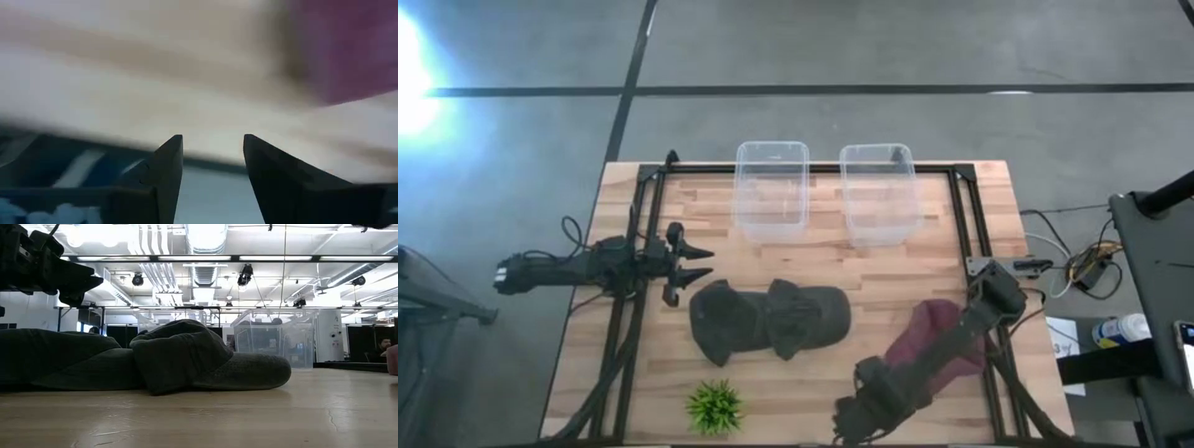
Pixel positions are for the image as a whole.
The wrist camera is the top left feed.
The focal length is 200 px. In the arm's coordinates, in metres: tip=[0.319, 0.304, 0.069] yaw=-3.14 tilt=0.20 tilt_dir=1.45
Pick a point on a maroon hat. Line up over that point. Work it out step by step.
Maroon hat: pixel (349, 56)
Where the gripper would land: (213, 88)
Offset right in the picture ≈ 0.104 m
Offset up in the picture ≈ 0.028 m
Picture right, in the arm's axes = (cos(yaw), sin(yaw)) = (cos(-3.14), sin(-3.14)) = (-1.000, -0.002)
Picture up, in the arm's axes = (-sin(yaw), cos(yaw)) = (0.002, -1.000)
Move = offset right * picture right + offset up * picture up = 0.104 * (-1.000, -0.002) + 0.028 * (0.002, -1.000) = (-0.104, -0.028) m
Goal = tip + move = (0.319, 0.304) + (-0.104, -0.028) = (0.215, 0.276) m
Length of the move = sqrt((-0.104)^2 + (-0.028)^2) = 0.108 m
Lined up before moving (within 0.02 m)? 0.108 >= 0.02, so no
